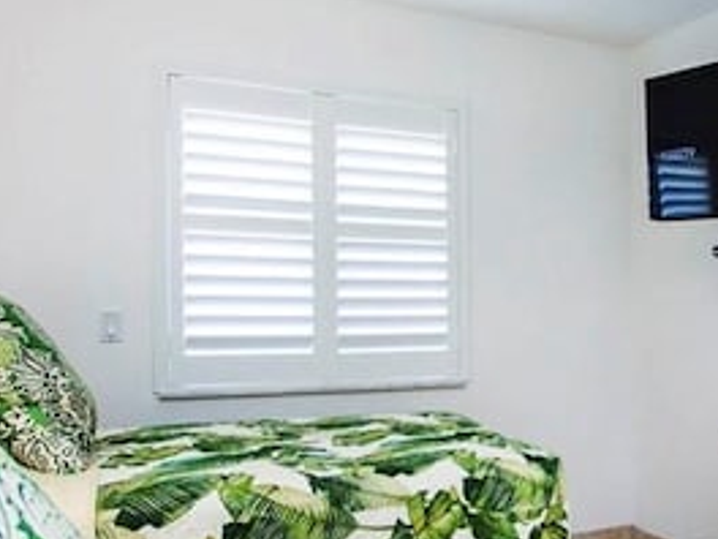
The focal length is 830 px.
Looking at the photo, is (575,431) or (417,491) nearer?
(417,491)

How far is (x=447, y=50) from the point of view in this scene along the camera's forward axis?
12.6ft

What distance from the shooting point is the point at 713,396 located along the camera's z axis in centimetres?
345

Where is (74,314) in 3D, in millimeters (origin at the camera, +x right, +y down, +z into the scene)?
(-1008, 181, 3376)

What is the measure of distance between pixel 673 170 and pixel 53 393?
236 centimetres

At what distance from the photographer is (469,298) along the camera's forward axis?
3.79 metres

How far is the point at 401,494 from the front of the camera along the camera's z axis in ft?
7.14

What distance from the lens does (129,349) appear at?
3.41 metres

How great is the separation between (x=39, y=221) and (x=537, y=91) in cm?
218

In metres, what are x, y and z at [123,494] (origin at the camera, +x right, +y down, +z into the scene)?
(-0.55, 0.55, 2.14)

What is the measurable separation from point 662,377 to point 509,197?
114 cm

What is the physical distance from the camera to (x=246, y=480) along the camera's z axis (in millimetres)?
2181

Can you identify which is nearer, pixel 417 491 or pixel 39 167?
pixel 417 491

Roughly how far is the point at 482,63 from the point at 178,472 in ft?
7.96

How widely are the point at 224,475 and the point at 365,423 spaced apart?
87 centimetres

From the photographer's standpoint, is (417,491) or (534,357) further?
(534,357)

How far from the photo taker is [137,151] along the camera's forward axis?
3.46m

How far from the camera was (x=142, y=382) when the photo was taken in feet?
11.2

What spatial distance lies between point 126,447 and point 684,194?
7.29 ft

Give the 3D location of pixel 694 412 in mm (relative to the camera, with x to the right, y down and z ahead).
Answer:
(1549, 657, 3576)

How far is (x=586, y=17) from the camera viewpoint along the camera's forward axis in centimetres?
371
